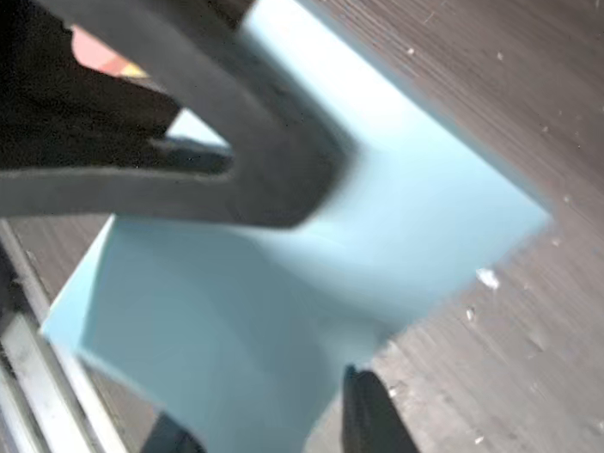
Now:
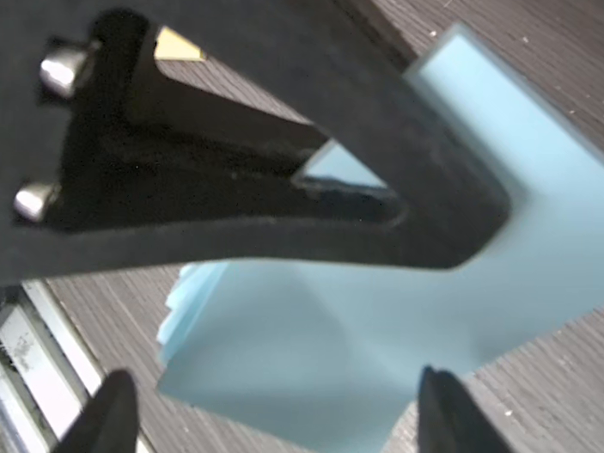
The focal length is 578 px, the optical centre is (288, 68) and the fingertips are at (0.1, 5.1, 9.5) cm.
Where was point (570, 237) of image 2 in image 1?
[413, 197]
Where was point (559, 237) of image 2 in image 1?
[403, 197]
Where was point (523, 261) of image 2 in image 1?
[375, 225]
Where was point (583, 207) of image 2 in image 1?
[421, 165]
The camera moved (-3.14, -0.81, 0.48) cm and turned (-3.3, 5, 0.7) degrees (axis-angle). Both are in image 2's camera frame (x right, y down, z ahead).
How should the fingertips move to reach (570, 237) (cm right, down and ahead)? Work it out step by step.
Match in image 1: (413, 197)
Lens distortion: small
Corrected for the turn = (413, 197) rotated by (3.3, -5, -0.7) degrees = (361, 160)
Shift in x = 361 − 570 = -209 px
Pixels from centre = 361 − 288 = 73 px
Depth = (focal length × move right − pixels from centre × move ahead) / shift = (578 × (-3.14) − 73 × 0.48) / (-209) = (-1814.92 − 35.04) / (-209) = -1849.96 / (-209) = 8.9 cm
Right of the camera ≈ 4.3 cm
Down from the camera ≈ 2.4 cm
Offset = (right, down, depth) − fingertips = (4.3, 2.4, 8.9) − (0.1, 5.1, 9.5) = (4.2, -2.7, -0.6) cm
Between the fingers? no
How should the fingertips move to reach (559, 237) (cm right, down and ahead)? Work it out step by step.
Match in image 1: (403, 197)
Lens distortion: small
Corrected for the turn = (403, 197) rotated by (3.3, -5, -0.7) degrees = (352, 160)
Shift in x = 352 − 559 = -207 px
Pixels from centre = 352 − 288 = 64 px
Depth = (focal length × move right − pixels from centre × move ahead) / shift = (578 × (-3.14) − 64 × 0.48) / (-207) = (-1814.92 − 30.72) / (-207) = -1845.64 / (-207) = 8.9 cm
Right of the camera ≈ 4.2 cm
Down from the camera ≈ 2.4 cm
Offset = (right, down, depth) − fingertips = (4.2, 2.4, 8.9) − (0.1, 5.1, 9.5) = (4.1, -2.7, -0.6) cm
Between the fingers? no
